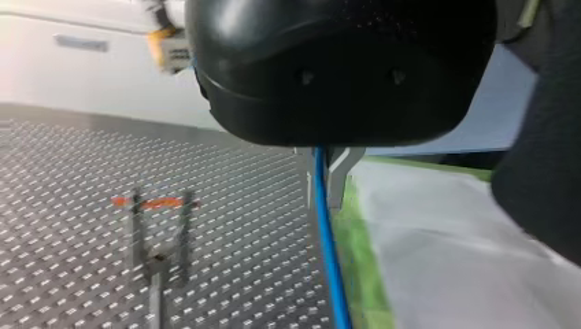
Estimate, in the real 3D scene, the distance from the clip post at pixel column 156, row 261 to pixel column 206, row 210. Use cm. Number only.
25.7
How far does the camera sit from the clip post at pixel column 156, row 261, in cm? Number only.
22.9
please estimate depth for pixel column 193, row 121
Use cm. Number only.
116.2
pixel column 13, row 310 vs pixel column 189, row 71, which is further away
pixel column 189, row 71
